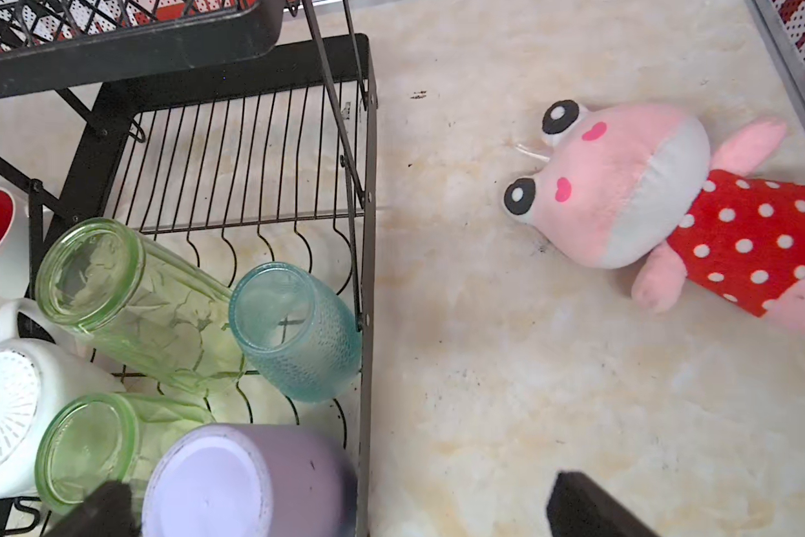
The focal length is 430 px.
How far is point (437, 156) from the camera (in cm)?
41.3
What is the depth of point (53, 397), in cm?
27.5
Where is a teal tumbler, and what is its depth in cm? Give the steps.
Position in the image: (292, 324)
Edge pixels: (258, 370), (335, 293)
Span in pixels = sqrt((335 - 258)^2 + (370 - 293)^2) = 109 px
Actual span ≈ 6.3 cm
Depth = focal length * actual span / span in pixels = 430 * 6.3 / 109 = 24.9 cm
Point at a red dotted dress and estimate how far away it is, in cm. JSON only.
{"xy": [754, 235], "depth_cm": 26.6}
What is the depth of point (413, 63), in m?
0.47
